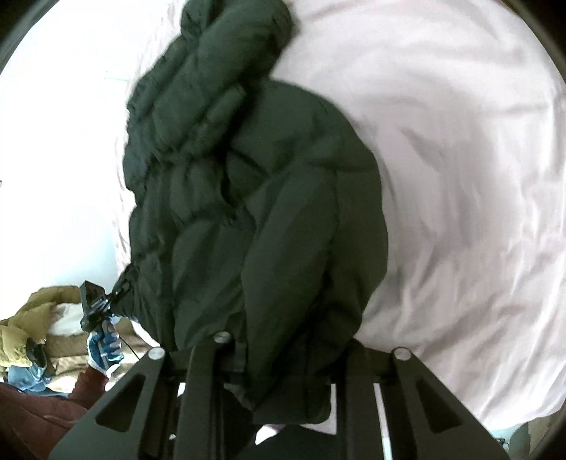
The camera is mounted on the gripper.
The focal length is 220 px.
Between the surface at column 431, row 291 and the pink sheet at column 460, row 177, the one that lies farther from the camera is the surface at column 431, row 291.
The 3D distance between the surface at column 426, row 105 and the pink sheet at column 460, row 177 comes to 0.058 m.
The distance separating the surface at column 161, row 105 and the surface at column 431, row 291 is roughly 0.378 m.
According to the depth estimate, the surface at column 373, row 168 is 0.137 m from the camera.
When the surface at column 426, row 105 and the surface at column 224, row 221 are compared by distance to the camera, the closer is the surface at column 426, row 105.
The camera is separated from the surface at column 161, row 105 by 0.230 m.
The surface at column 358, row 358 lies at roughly 0.068 m from the camera.
